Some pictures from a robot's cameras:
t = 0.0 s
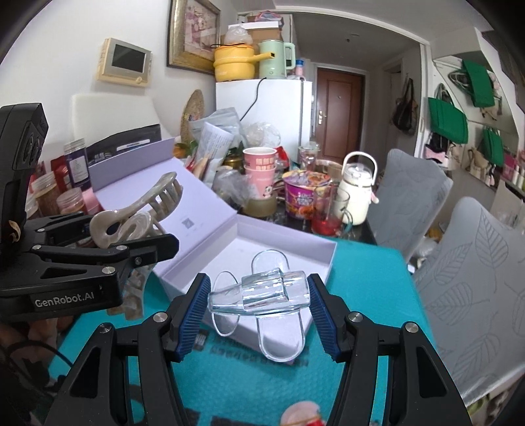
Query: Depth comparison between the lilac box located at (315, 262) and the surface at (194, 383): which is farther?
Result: lilac box located at (315, 262)
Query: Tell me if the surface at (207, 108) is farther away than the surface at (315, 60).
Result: no
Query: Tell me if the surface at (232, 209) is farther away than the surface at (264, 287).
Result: yes
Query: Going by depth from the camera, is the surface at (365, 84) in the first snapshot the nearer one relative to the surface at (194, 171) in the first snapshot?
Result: no
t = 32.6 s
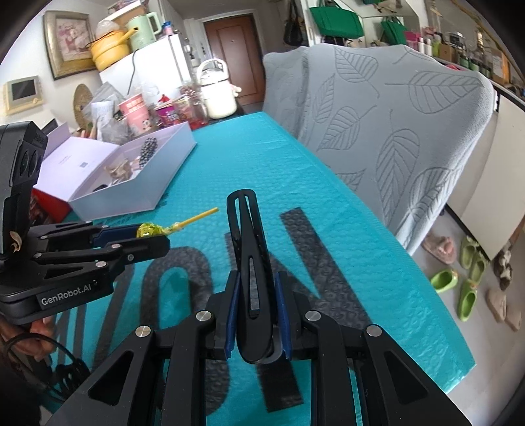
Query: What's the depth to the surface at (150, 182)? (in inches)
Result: 10
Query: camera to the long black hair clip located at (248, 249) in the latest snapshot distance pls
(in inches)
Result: 5
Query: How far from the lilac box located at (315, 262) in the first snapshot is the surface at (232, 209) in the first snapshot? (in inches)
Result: 8
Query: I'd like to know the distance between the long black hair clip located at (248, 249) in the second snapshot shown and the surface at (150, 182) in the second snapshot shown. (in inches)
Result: 8
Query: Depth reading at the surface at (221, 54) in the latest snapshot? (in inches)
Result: 102
